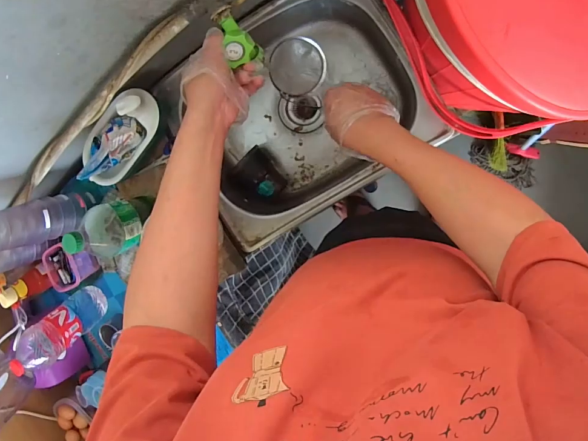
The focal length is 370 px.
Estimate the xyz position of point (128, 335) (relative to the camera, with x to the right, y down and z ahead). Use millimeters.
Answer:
(-164, 108, 327)

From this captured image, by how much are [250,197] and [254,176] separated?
46mm

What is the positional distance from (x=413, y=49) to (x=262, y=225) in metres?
0.42

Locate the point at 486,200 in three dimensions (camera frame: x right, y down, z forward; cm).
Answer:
(18.8, -2.2, 33.0)

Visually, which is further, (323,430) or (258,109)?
(258,109)

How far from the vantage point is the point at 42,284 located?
71.4 centimetres

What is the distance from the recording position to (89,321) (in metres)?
0.76

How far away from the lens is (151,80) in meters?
0.62

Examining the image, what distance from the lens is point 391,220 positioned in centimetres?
53.5

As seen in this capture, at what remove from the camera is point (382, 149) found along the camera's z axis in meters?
0.42

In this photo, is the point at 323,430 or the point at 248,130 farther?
the point at 248,130

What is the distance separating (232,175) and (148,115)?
8.53 inches

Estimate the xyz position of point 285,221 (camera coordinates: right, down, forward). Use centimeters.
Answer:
(-1.7, 0.3, 71.5)

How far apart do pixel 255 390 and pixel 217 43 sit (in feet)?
1.23

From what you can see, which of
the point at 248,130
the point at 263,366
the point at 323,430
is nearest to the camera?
the point at 323,430

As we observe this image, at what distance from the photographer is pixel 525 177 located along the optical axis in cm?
125.9

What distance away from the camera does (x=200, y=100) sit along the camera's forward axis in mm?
386

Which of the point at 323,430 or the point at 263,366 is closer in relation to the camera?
the point at 323,430

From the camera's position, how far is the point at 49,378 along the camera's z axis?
71.2 cm

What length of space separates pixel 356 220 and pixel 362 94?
0.20 m

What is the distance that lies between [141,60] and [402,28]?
411mm

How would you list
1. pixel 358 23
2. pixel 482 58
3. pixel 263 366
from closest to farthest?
1. pixel 263 366
2. pixel 482 58
3. pixel 358 23

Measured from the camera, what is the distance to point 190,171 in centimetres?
37.9
